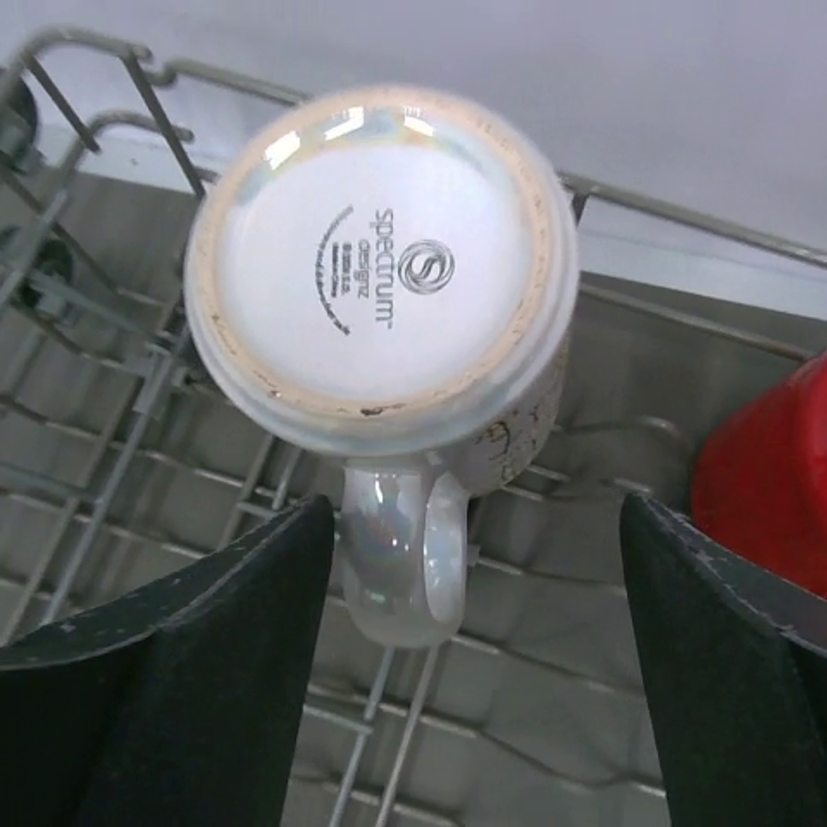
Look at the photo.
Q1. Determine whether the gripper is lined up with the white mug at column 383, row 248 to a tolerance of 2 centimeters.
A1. no

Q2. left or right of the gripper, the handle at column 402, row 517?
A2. Pretty sure it's left.

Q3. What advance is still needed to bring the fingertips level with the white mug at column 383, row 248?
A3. The white mug at column 383, row 248: 3.4 centimeters.

